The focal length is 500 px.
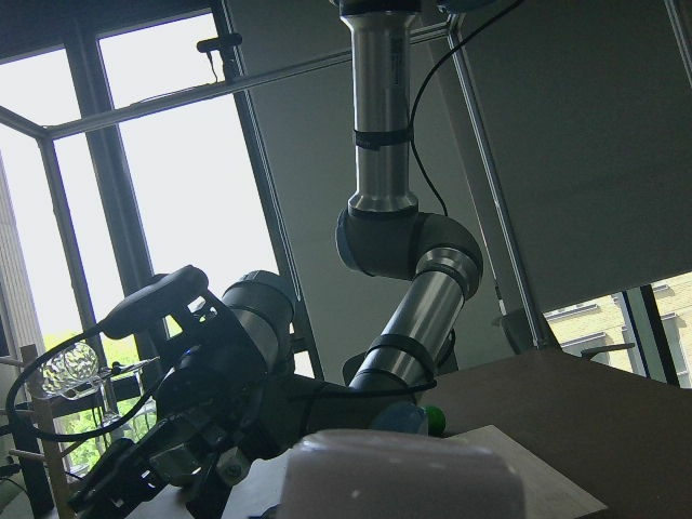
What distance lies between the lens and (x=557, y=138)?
258.7cm

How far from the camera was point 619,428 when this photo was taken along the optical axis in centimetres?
70.6

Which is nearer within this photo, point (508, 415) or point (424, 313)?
point (424, 313)

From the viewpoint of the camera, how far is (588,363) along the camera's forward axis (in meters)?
1.072

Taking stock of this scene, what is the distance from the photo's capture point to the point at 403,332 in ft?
1.859

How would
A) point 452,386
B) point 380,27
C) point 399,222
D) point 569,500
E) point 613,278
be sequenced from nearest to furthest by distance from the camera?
point 569,500
point 380,27
point 399,222
point 452,386
point 613,278

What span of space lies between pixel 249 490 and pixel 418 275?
49.2cm

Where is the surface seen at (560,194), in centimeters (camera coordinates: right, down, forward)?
(109.7, -35.1, 257.9)

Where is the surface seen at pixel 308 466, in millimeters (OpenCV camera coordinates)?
(-9, 47, 117)

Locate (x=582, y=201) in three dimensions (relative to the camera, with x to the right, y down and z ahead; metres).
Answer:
(1.206, -0.312, 2.574)

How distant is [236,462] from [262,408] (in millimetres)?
43

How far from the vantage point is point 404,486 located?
95 millimetres

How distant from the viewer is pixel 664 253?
8.380ft

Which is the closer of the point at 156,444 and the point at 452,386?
the point at 156,444

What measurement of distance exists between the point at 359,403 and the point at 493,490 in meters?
0.383

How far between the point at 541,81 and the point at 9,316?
3.265 metres

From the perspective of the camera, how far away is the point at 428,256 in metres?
0.714

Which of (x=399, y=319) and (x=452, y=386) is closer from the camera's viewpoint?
(x=399, y=319)

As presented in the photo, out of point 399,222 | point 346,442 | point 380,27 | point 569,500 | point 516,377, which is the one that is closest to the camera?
point 346,442

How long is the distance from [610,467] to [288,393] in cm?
42.9

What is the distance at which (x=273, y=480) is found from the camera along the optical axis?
34.72 inches

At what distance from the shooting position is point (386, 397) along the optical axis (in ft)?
1.576

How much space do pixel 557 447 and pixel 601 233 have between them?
7.078 ft
